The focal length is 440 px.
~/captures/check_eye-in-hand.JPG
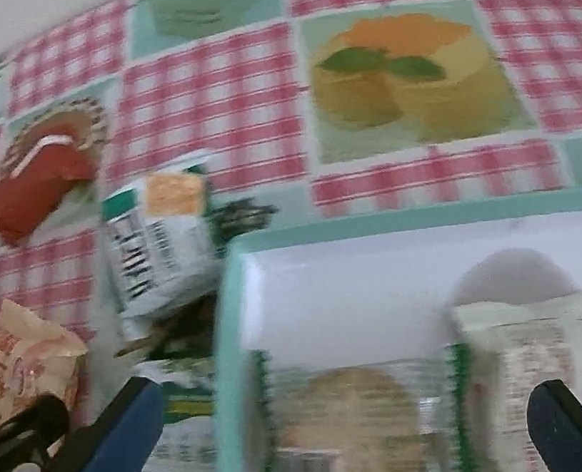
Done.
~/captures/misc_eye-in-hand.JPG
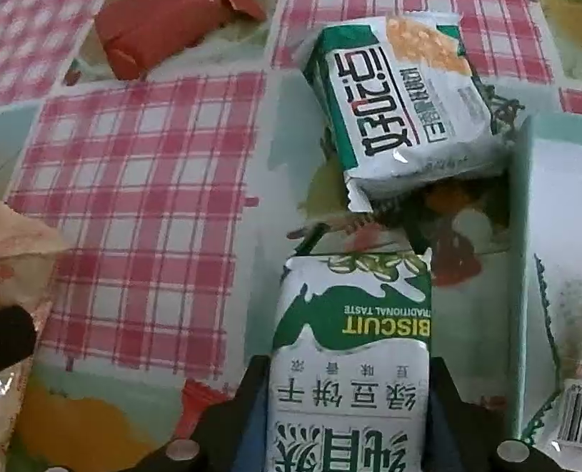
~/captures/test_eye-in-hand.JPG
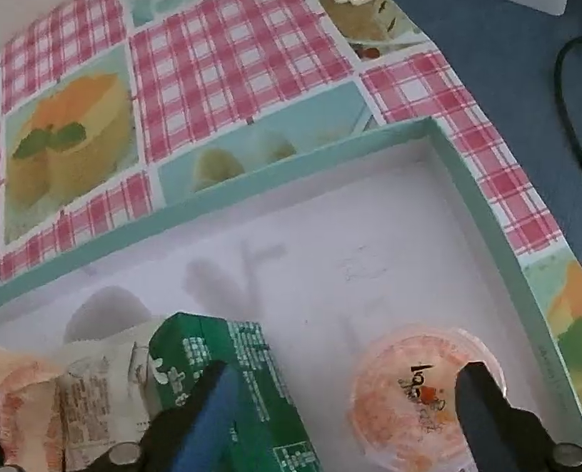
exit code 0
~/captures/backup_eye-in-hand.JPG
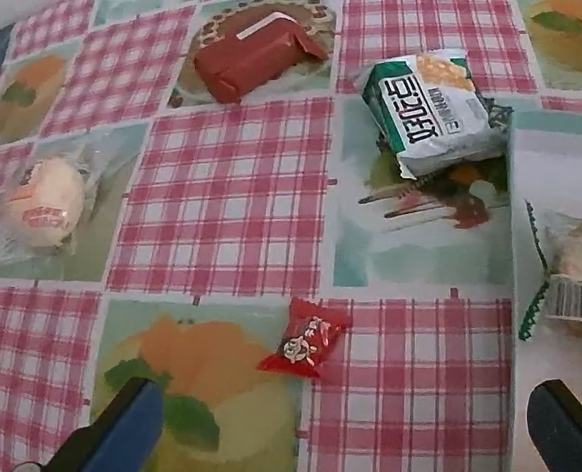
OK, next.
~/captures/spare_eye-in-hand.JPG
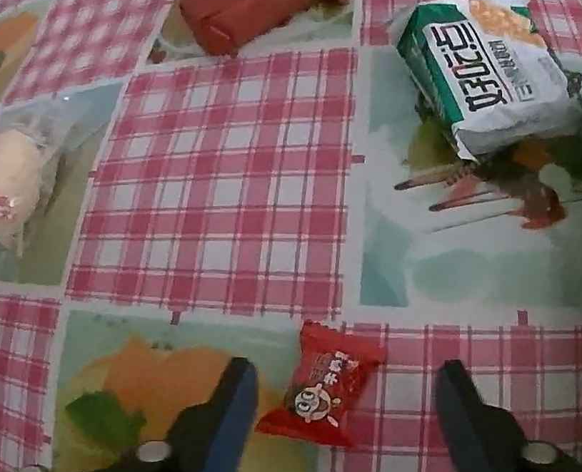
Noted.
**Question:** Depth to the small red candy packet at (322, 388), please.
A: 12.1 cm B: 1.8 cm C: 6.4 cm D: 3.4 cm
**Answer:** A

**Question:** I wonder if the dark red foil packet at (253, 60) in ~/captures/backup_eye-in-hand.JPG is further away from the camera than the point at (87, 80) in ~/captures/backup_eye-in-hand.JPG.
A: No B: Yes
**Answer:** A

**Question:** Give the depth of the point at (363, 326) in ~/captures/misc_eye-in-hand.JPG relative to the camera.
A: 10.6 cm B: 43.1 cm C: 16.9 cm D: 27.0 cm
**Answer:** A

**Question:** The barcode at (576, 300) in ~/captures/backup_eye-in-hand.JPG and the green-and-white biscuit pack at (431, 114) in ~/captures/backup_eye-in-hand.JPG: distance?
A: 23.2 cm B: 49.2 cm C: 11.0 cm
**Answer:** C

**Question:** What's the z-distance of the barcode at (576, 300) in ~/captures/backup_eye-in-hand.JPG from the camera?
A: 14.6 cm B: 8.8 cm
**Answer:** A

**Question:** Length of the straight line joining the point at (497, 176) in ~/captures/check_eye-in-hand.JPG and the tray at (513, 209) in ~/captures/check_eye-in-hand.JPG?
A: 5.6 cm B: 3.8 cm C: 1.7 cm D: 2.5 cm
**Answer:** B

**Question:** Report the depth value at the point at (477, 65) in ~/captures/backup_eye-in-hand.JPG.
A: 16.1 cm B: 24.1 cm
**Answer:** B

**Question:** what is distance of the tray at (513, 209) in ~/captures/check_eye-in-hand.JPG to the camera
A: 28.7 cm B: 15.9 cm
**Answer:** B

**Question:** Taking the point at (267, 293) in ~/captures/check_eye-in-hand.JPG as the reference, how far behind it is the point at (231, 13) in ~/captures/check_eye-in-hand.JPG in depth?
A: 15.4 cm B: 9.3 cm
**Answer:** B

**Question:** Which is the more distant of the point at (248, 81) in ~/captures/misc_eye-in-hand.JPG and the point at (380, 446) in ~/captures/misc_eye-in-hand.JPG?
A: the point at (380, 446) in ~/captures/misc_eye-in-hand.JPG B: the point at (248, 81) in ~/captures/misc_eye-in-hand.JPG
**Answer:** B

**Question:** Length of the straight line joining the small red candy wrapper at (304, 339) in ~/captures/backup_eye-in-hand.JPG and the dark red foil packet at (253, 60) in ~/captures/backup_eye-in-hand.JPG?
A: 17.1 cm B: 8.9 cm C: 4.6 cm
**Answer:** A

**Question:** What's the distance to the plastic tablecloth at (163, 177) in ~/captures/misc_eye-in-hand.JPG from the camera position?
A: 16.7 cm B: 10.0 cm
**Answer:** A

